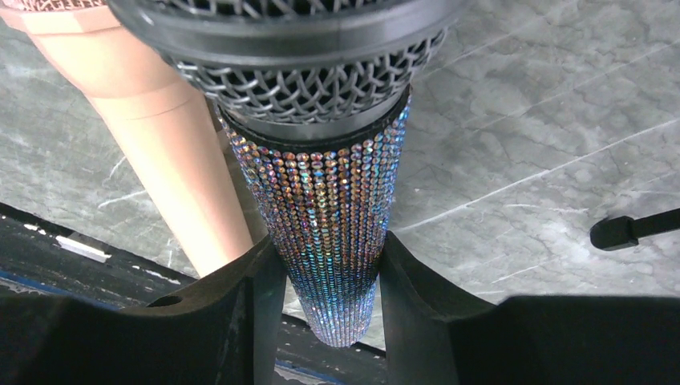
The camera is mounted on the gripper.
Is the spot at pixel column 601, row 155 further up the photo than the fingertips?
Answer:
Yes.
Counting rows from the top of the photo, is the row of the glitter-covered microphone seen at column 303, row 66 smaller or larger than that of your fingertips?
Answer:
Smaller.
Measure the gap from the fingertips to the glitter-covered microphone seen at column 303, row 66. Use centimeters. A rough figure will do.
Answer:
About 11 centimeters.
